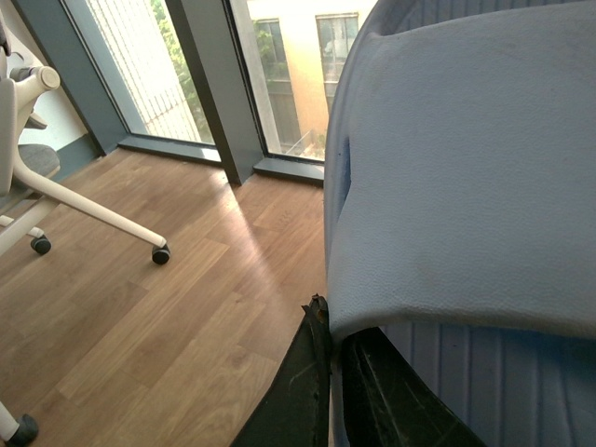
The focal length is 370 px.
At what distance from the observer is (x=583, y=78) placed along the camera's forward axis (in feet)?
0.262

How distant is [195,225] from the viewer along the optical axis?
4.031ft

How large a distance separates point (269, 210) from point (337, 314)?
3.750ft

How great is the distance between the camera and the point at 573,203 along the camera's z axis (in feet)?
0.219

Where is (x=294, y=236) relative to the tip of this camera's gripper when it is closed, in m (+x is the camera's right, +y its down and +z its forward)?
(-0.017, 0.001, 0.991)

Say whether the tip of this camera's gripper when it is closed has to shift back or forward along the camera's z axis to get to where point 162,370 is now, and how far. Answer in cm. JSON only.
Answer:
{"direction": "forward", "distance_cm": 73.2}

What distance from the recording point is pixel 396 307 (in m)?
0.070

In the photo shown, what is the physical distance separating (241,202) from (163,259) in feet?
1.057

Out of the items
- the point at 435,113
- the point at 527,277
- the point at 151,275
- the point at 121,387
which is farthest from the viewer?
the point at 151,275

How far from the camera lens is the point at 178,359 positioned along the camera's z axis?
33.21 inches

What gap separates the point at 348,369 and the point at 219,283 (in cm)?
96.0

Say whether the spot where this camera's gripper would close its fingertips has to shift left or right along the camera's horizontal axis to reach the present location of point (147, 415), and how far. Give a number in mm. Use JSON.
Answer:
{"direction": "left", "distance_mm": 319}

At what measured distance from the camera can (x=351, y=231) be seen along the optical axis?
84 mm

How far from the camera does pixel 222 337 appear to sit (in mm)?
867

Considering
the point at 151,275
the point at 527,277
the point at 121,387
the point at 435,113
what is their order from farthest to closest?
the point at 151,275
the point at 121,387
the point at 435,113
the point at 527,277

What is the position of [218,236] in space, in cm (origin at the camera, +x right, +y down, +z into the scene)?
(-24.6, 2.4, 115.8)

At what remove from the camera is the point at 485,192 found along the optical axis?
0.072 metres

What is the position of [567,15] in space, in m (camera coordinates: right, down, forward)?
(0.068, -0.053, 0.093)

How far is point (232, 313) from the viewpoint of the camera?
0.914 m

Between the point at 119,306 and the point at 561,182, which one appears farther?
the point at 119,306

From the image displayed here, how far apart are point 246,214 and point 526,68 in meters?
1.152

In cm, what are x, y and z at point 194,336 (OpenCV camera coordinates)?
(-24.6, 25.8, 88.4)

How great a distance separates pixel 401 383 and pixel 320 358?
1.6cm

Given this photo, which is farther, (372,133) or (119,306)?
(119,306)

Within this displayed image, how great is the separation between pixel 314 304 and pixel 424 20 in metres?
0.116

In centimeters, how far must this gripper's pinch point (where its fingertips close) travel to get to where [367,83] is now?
6.4

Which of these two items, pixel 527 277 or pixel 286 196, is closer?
pixel 527 277
